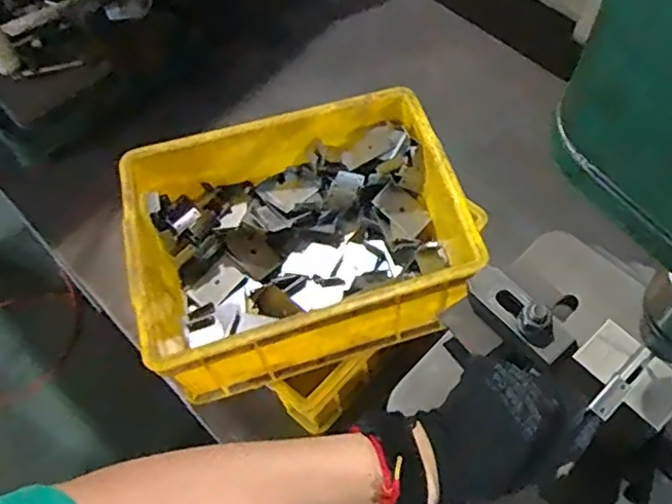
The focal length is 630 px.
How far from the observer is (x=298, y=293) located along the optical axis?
71.4 cm

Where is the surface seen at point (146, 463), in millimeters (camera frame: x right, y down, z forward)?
(-106, 119, 365)

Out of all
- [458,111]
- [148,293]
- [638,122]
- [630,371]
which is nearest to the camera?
[638,122]

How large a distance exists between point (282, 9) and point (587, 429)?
3.407 ft

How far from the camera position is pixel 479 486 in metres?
0.373

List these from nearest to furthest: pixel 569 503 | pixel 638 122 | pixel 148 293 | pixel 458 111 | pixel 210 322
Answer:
1. pixel 638 122
2. pixel 569 503
3. pixel 148 293
4. pixel 210 322
5. pixel 458 111

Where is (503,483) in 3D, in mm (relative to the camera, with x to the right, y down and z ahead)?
(101, 140, 369)

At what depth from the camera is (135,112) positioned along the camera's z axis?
1015 millimetres

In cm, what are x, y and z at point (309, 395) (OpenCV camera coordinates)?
(-2.7, 15.3, 67.5)

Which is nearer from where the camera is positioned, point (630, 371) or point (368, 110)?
point (630, 371)

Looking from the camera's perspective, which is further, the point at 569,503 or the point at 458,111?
the point at 458,111

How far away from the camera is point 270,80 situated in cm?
105.5

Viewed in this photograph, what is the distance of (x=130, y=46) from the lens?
102.3cm

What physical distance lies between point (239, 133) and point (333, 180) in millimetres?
114

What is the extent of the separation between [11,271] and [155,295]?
1.152 m

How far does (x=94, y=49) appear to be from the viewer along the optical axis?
101.1cm

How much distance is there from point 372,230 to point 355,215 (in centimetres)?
2.7

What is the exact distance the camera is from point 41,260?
5.281 feet

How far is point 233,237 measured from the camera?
722 millimetres

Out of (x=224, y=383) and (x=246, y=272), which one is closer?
(x=224, y=383)

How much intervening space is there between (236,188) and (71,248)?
320 millimetres

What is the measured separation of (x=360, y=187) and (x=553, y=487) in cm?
38.6

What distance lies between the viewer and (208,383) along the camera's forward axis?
0.655m
